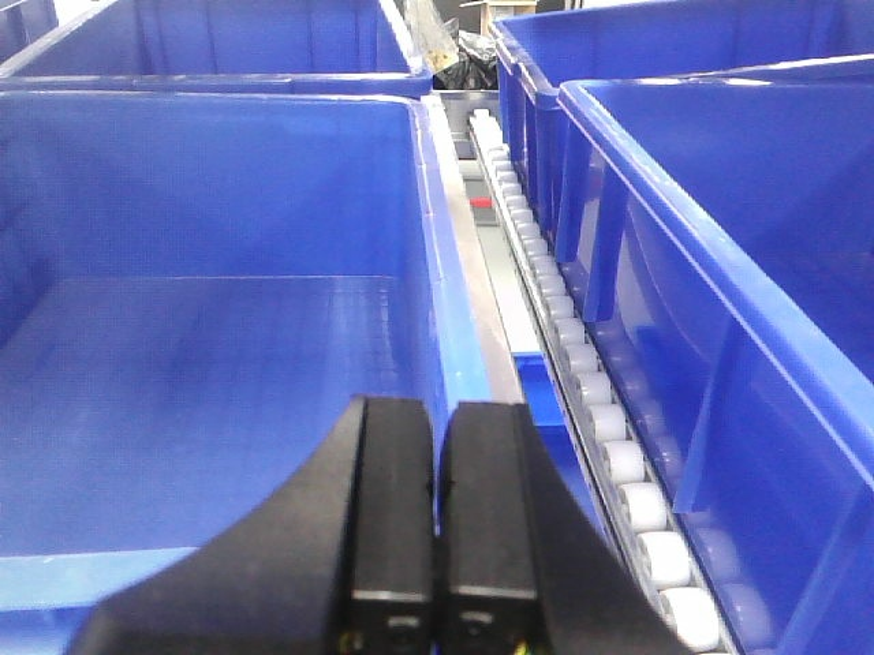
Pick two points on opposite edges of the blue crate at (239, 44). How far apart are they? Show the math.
Actual size ≈ 37.1 cm
Edge pixels: (39, 41), (414, 48)
Size in the image = √((414 − 39)² + (48 − 41)²) = 375 px
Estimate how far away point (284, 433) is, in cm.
44.6
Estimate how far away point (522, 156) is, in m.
0.814
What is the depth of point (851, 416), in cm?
23.3
